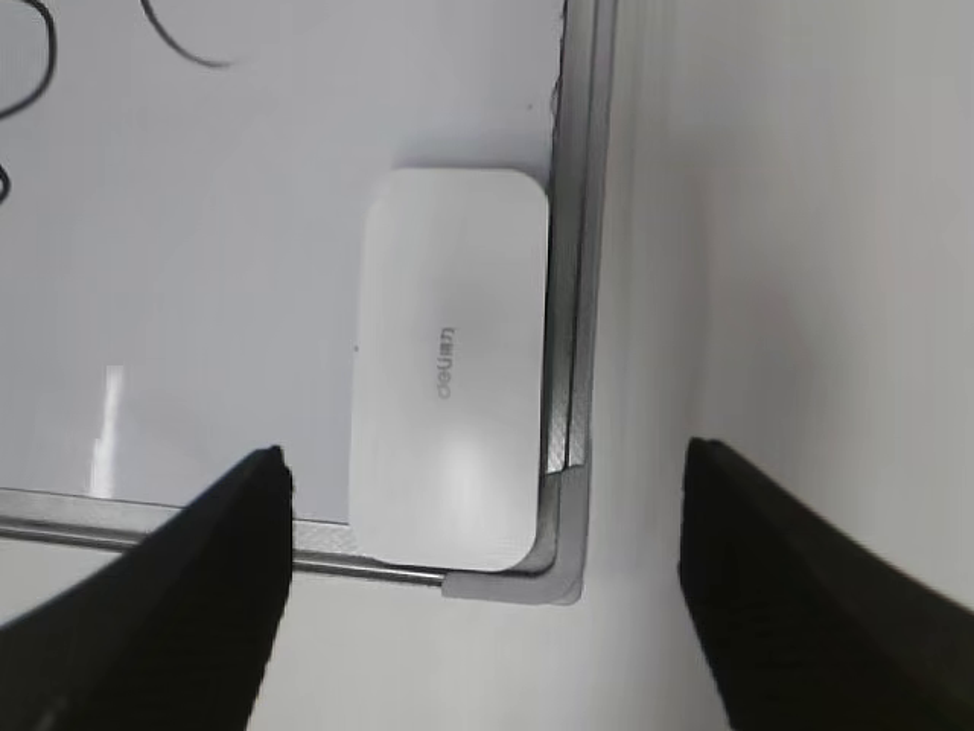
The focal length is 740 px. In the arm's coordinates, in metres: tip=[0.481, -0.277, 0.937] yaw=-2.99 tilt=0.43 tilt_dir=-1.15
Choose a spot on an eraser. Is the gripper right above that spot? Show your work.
Eraser: pixel (448, 366)
Going straight down, the gripper lands at: (520, 412)
Gap right in the picture: about -0.024 m
Gap up in the picture: about 0.014 m
Picture right, in the arm's axes = (cos(yaw), sin(yaw)) = (cos(-2.99), sin(-2.99)) = (-0.989, -0.151)
Picture up, in the arm's axes = (-sin(yaw), cos(yaw)) = (0.151, -0.989)
Move = gap right * picture right + gap up * picture up = -0.024 * (-0.989, -0.151) + 0.014 * (0.151, -0.989) = (0.026, -0.010) m
Target = tip + move = (0.481, -0.277) + (0.026, -0.010) = (0.507, -0.287) m
Length of the move = sqrt(0.026^2 + (-0.010)^2) = 0.028 m
Lined up (within 0.02 m)? 0.028 >= 0.02, so no
